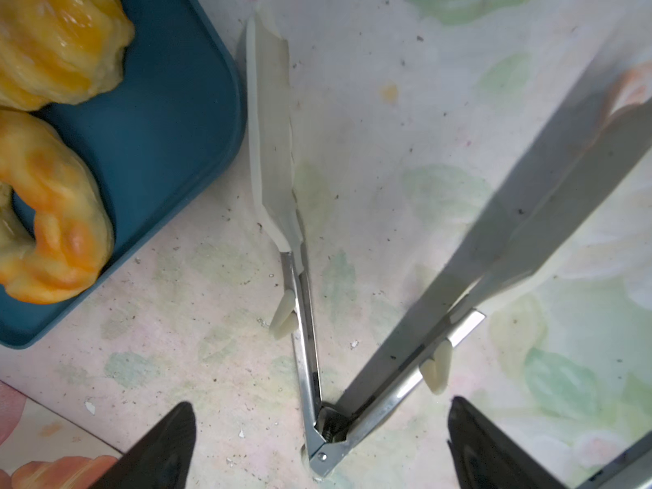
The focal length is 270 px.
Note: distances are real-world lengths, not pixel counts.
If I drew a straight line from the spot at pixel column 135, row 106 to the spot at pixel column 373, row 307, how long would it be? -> 164mm
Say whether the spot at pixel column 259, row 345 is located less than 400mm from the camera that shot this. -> yes
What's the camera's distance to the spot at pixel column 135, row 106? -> 147mm
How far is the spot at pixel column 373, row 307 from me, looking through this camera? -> 154mm
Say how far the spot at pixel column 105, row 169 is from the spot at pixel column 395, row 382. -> 198mm
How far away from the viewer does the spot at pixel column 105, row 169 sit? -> 158mm
